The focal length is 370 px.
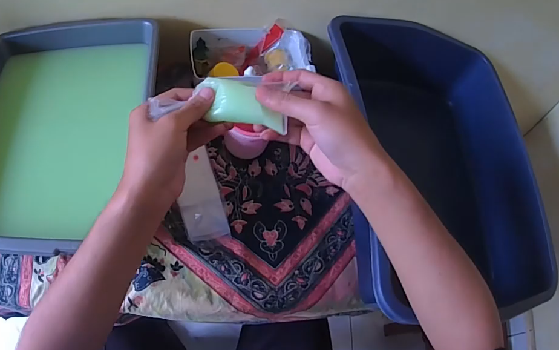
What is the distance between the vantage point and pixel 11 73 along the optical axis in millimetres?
490

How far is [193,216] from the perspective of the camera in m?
0.506

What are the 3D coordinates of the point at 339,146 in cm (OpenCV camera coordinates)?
(5.1, -2.5, 31.3)

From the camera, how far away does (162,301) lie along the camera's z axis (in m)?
0.462

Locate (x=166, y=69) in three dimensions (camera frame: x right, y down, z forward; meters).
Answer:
(-0.201, -0.199, 0.645)

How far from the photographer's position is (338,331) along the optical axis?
3.829 ft

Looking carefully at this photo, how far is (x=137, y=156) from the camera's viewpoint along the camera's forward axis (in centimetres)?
30.6

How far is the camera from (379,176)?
30.8 centimetres

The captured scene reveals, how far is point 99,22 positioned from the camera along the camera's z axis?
0.517 metres

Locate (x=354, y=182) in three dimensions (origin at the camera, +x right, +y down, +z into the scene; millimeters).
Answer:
(67, 5, 325)

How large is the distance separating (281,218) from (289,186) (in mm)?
56

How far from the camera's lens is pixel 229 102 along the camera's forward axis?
0.342m

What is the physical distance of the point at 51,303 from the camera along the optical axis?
0.905 ft

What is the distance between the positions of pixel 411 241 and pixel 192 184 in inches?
13.06

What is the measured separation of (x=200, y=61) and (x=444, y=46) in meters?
0.472
